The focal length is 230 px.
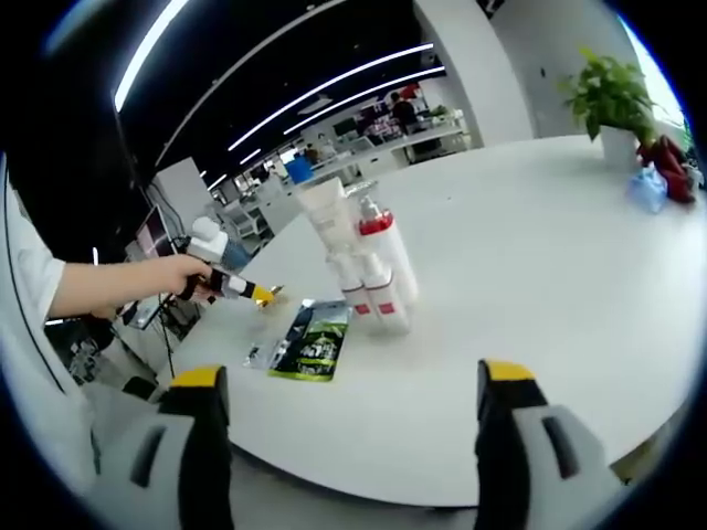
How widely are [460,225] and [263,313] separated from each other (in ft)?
1.43

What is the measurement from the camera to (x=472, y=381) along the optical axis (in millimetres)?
176

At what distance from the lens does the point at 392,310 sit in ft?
0.79

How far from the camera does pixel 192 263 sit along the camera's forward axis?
313mm

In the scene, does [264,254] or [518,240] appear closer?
[518,240]

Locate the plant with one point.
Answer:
[608, 94]

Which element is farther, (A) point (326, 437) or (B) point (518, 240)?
(B) point (518, 240)

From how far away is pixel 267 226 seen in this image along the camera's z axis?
3.45 metres

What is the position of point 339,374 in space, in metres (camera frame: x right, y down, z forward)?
(-0.014, 0.133, 0.253)

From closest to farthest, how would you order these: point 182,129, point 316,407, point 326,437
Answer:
point 326,437, point 316,407, point 182,129

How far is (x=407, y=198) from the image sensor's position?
0.67 metres

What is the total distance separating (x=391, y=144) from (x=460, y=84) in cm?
116.9

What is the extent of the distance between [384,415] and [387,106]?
17.172ft

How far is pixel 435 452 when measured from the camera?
135mm

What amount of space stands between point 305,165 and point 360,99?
326.3 cm

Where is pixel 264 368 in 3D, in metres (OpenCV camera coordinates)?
(-0.133, 0.161, 0.311)

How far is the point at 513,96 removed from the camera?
154.8 centimetres

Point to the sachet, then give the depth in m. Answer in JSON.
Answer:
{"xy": [313, 342], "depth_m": 0.314}

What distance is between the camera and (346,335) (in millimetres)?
306
